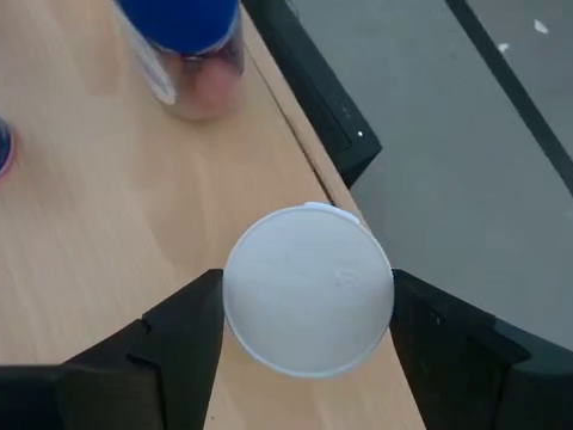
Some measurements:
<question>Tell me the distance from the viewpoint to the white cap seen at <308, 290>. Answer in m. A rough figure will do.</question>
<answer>0.10 m</answer>
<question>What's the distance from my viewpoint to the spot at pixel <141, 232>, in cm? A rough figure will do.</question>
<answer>18 cm</answer>
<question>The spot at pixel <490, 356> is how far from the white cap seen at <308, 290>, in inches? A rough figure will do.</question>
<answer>2 in</answer>
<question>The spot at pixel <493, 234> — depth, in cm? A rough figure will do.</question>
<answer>119 cm</answer>
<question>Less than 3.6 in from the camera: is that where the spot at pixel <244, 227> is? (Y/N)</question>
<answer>N</answer>
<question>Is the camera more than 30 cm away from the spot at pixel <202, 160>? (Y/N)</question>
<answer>N</answer>
